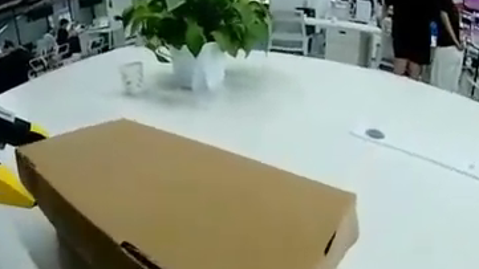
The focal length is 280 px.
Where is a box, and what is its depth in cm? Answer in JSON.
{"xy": [214, 237], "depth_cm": 12.7}
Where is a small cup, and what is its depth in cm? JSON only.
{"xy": [134, 69], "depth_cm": 73.1}
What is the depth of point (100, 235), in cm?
13.2
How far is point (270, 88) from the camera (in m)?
0.713
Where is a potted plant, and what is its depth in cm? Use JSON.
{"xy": [193, 23], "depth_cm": 57.5}
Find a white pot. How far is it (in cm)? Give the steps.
Location: (199, 74)
Opposite edges: (174, 71), (224, 64)
Size in pixels = √((224 - 174)² + (71 - 64)²) = 50 px
Physical size ≈ 13.6 cm
Depth = focal length · physical size / size in pixels = 280 · 13.6 / 50 = 76.2 cm
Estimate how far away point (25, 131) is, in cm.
26.7
